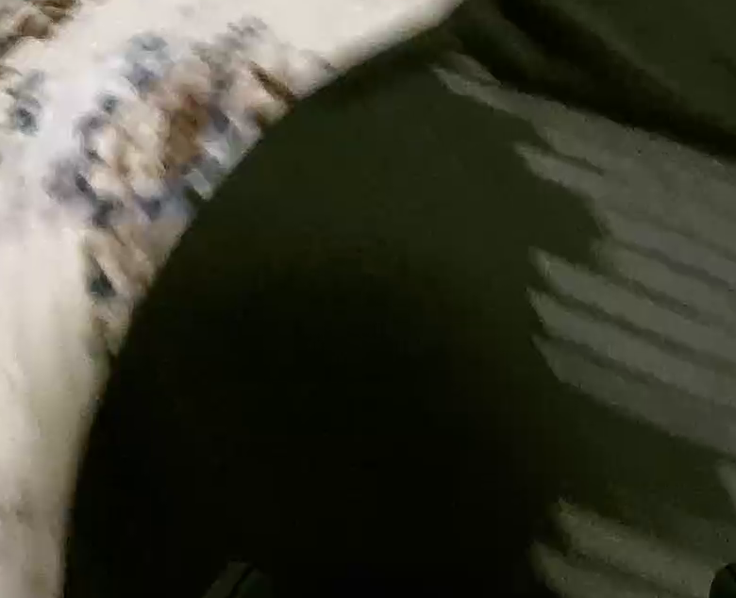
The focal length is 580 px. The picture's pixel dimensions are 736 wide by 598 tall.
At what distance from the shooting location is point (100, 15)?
45.3 cm

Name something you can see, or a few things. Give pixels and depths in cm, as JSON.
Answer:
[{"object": "bed", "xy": [39, 253], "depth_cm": 31.1}, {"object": "dark striped garment", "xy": [672, 366], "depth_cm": 18.7}]

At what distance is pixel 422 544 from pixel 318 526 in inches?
1.51

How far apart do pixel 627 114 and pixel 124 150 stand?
0.932ft

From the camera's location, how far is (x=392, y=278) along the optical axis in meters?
0.232

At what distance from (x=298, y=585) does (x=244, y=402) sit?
0.074 meters

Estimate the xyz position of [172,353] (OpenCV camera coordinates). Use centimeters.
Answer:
(-8.7, 2.1, 24.5)

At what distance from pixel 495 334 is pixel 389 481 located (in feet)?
0.216

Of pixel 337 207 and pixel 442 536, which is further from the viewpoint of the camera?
pixel 337 207

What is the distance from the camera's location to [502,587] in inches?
6.61

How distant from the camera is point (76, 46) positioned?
43.3 cm

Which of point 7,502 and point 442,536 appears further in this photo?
point 7,502

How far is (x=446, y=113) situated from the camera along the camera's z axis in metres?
0.273

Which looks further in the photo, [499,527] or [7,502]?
[7,502]

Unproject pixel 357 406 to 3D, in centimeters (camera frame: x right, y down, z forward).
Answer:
(-0.4, 3.9, 21.0)

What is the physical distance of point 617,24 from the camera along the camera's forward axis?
0.275 meters

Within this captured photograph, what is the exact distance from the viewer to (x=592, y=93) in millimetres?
258

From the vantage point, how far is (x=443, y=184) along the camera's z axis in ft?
0.818
